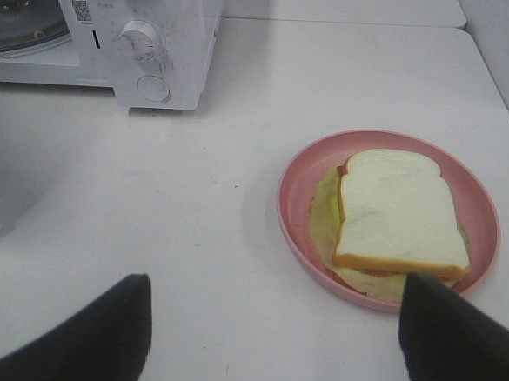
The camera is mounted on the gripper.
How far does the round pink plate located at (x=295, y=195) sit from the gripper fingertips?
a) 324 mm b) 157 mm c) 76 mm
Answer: a
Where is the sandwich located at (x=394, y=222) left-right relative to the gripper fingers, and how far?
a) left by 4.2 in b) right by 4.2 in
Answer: b
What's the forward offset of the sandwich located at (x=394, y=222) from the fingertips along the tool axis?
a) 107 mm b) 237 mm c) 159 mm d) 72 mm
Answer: b
